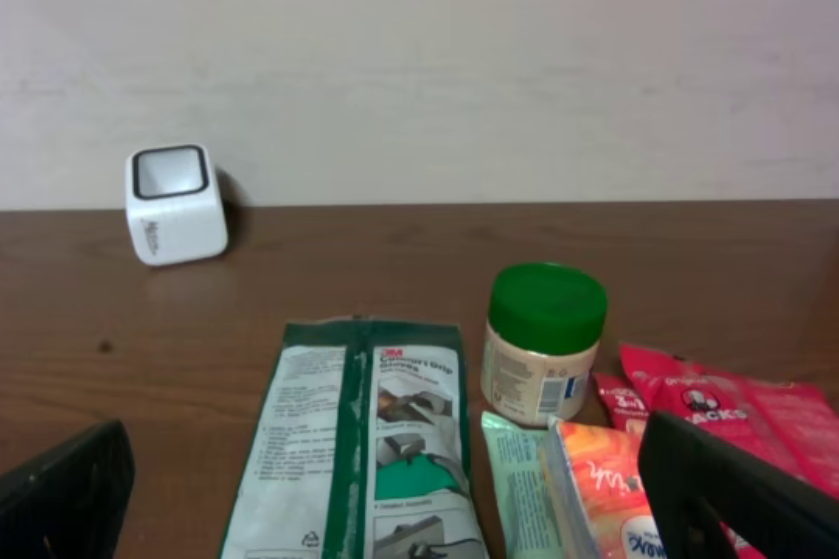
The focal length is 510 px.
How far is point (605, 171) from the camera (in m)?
0.595
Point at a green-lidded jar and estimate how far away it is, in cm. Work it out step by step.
Location: (549, 300)
Edge pixels: (487, 333), (593, 354)
Span in pixels = sqrt((593 - 487)^2 + (354 - 333)^2) = 108 px
Physical span ≈ 6.0 cm
Distance = focal length * physical span / span in pixels = 510 * 6.0 / 108 = 28.3 cm
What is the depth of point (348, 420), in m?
0.301
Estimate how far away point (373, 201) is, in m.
0.620
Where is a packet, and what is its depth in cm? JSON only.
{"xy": [777, 420], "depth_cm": 27.1}
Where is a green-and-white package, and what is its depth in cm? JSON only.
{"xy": [353, 491], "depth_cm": 26.1}
